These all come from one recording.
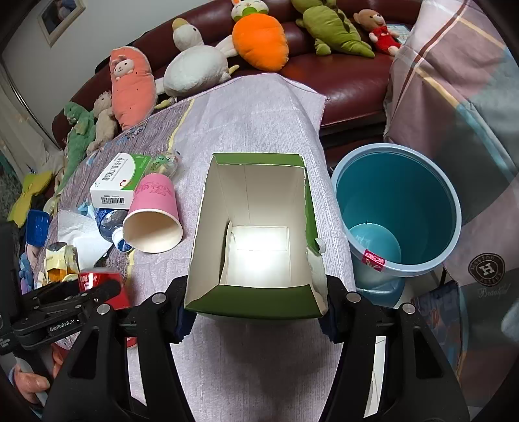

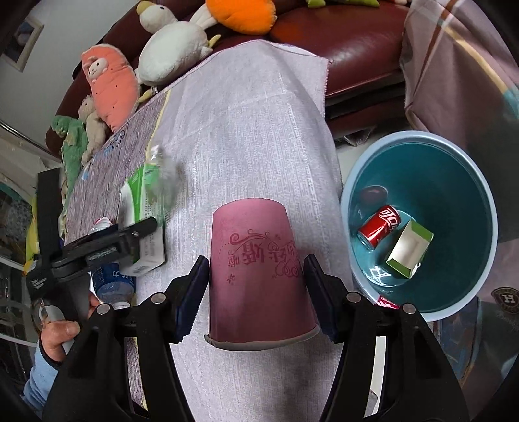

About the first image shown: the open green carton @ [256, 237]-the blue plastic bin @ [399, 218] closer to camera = open green carton
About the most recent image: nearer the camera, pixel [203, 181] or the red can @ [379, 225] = pixel [203, 181]
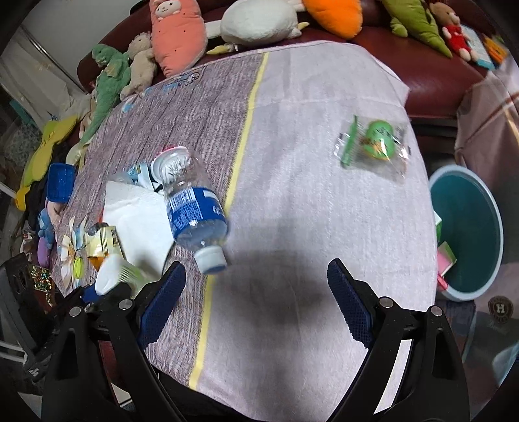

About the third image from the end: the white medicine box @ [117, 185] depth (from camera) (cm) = 22.6
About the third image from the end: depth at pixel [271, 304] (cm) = 7.9
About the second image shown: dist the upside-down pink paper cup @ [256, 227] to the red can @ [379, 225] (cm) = 34.9
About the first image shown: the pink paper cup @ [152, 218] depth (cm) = 21.0
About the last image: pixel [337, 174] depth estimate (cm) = 22.3
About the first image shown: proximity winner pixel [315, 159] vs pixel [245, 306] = pixel [245, 306]
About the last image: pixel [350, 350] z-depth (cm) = 14.8
